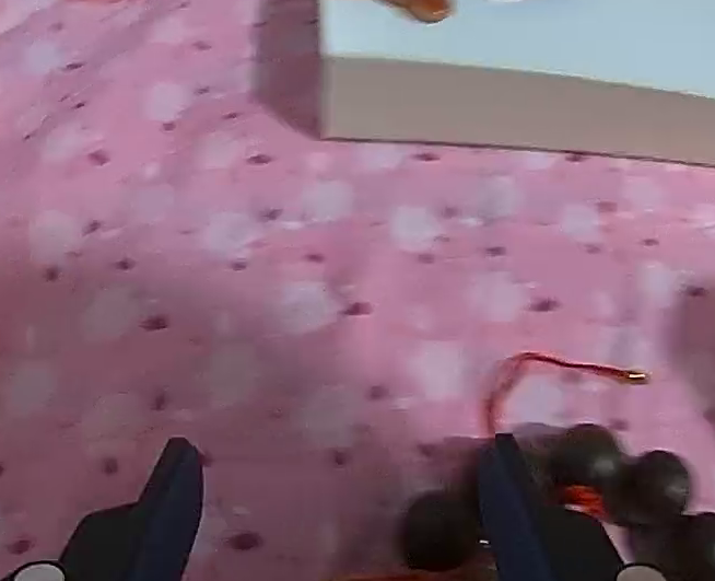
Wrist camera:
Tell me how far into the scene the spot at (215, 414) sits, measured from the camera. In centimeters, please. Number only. 15.6
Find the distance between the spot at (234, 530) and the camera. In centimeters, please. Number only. 14.1
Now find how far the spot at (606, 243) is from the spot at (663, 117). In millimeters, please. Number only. 50
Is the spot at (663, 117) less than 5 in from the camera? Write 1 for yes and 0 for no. 0
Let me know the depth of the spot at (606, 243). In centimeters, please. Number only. 19.6
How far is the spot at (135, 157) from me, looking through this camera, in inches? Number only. 7.8
